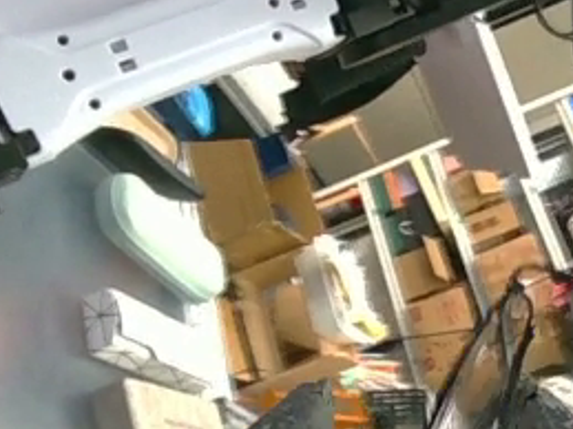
> Which one is closer to the lens, the surface at 379,377 or the surface at 191,138, in this image?
the surface at 191,138
> Depth to the surface at 5,222, please. I need it in cm. A rough figure will do. Write numbers in words.
seventy-two centimetres
> Depth order question: does the surface at 293,268 come after the surface at 27,82 going away from the camera?
yep
> nearer the camera? the surface at 501,118 or the surface at 321,191
the surface at 501,118
> What is the direct line distance between the surface at 293,268 and the surface at 5,222 (cm)? A rough figure will do. Write numbers in words.
two hundred forty-seven centimetres
